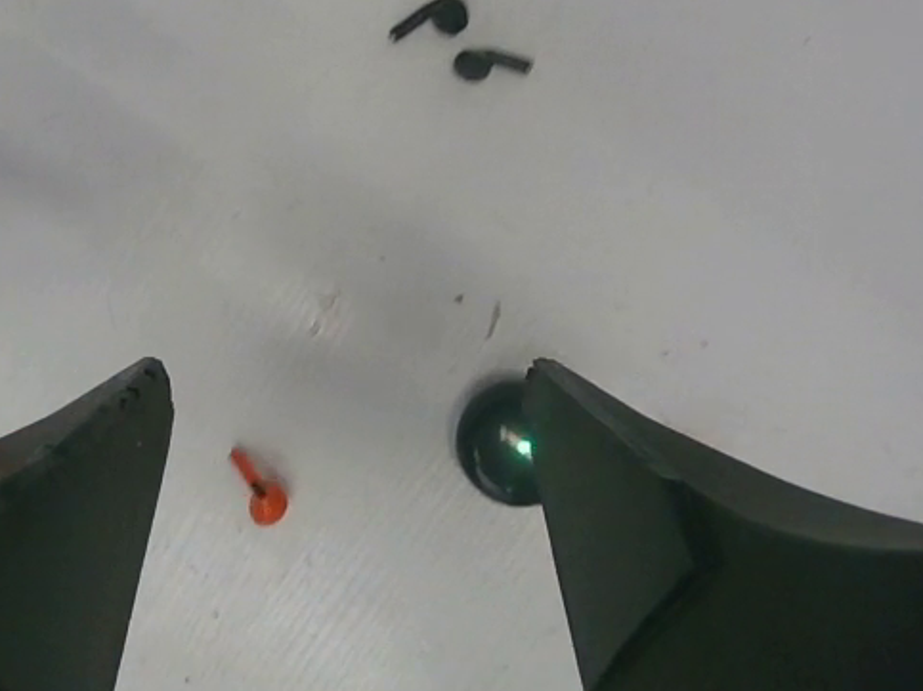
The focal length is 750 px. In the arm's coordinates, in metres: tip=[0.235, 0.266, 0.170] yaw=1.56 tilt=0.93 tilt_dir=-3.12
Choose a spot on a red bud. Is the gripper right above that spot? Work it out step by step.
Red bud: at (255, 487)
Spot straight below the gripper: (367, 348)
Offset right in the image: about -0.044 m
Offset up in the image: about -0.056 m
Image right, in the arm's axes = (cos(yaw), sin(yaw)) = (cos(1.56), sin(1.56)) = (0.011, 1.000)
Image up, in the arm's axes = (-sin(yaw), cos(yaw)) = (-1.000, 0.011)
Move = offset right * image right + offset up * image up = -0.044 * (0.011, 1.000) + (-0.056) * (-1.000, 0.011) = (0.056, -0.045) m
Goal = tip + move = (0.235, 0.266) + (0.056, -0.045) = (0.291, 0.221) m
Distance to move = sqrt(0.056^2 + (-0.045)^2) = 0.072 m
Lined up (within 0.02 m)? 0.072 >= 0.02, so no
